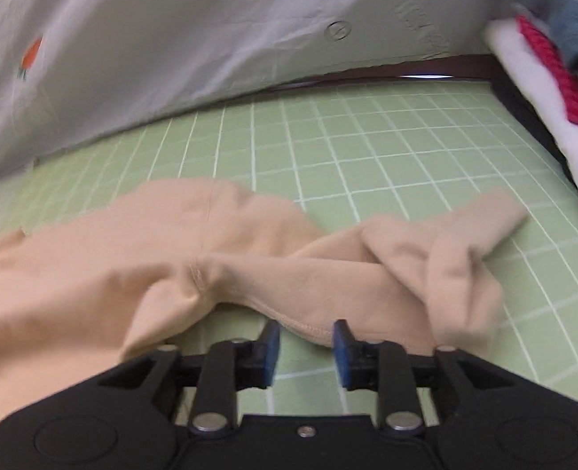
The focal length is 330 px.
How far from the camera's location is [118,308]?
16.6 centimetres

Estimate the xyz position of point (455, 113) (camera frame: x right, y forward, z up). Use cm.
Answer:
(19.8, 34.4, 14.9)

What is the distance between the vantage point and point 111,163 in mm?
354

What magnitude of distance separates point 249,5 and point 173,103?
0.529 ft

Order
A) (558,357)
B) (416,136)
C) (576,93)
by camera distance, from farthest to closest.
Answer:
(416,136)
(576,93)
(558,357)

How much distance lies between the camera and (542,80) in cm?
24.1

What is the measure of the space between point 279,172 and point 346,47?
0.639 feet

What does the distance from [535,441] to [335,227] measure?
0.202 meters

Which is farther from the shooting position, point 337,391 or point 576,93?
point 576,93

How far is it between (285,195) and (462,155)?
17.6cm

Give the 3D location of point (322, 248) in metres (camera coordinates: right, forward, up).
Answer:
(0.018, 0.180, -0.007)

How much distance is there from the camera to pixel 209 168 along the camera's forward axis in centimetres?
30.9

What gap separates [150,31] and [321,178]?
11.57 inches

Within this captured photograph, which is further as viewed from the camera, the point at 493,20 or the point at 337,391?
the point at 493,20

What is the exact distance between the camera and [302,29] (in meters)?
0.328

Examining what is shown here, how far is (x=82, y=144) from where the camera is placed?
415 millimetres

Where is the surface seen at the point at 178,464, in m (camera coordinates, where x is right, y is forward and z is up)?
(-0.019, 0.043, -0.038)

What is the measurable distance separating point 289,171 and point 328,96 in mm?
169

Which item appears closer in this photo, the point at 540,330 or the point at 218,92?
the point at 540,330

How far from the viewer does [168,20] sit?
32.5cm

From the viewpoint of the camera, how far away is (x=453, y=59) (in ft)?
1.295

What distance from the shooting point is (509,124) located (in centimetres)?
32.1

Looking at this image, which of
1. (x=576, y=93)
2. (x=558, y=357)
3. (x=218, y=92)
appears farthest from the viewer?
(x=218, y=92)
